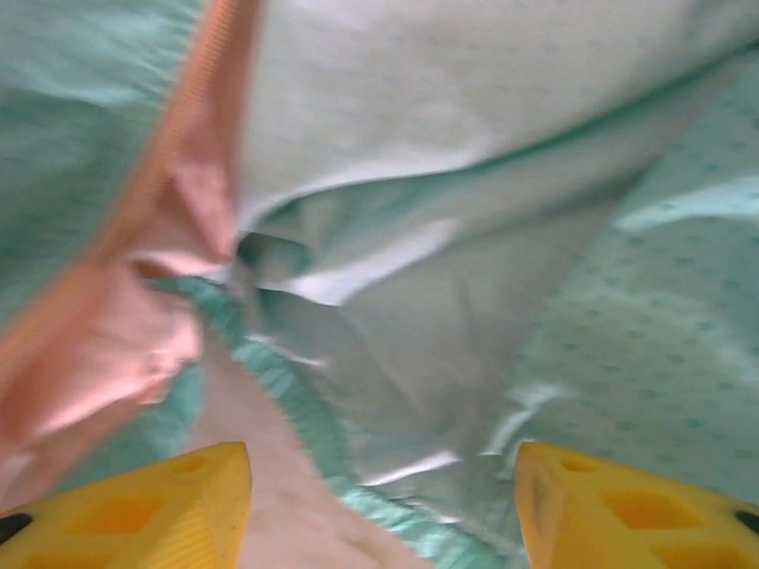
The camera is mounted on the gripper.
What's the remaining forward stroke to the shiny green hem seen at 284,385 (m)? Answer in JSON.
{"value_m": 0.092}
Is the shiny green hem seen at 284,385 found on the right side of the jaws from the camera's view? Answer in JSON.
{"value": false}
